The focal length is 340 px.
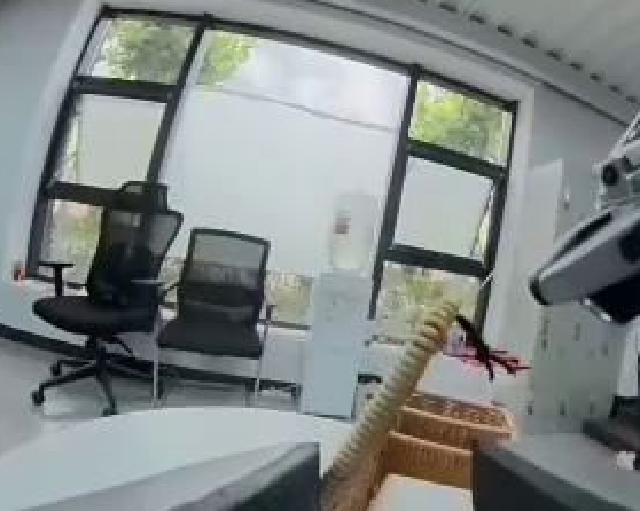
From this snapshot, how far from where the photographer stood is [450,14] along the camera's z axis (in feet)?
7.26

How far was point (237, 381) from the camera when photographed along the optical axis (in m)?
2.15

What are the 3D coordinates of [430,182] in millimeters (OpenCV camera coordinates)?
(858, -594, 2636)

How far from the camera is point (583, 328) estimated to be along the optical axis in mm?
1878

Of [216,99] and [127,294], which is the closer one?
[127,294]

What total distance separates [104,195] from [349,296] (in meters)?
1.93

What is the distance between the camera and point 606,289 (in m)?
0.20

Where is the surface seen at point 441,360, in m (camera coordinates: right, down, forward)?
(0.812, 0.725, 2.199)

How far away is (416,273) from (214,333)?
155.7 cm

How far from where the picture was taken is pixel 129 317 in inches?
63.32

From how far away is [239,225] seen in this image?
2.53 meters

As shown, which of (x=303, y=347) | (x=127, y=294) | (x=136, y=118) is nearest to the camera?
(x=127, y=294)

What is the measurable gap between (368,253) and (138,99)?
6.918ft

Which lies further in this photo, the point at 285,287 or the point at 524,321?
the point at 285,287

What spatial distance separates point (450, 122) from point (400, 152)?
56.2 centimetres

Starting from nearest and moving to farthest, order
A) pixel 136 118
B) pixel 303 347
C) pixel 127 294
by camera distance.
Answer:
pixel 127 294 → pixel 303 347 → pixel 136 118

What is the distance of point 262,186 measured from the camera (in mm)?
2549

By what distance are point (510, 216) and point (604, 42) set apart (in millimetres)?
1598

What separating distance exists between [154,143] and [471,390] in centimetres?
265.9

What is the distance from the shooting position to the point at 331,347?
195.3cm

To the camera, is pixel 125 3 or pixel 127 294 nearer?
pixel 127 294

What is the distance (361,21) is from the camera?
89.81 inches

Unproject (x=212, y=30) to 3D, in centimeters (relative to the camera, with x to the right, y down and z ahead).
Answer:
(-90.7, -176.9, 253.7)
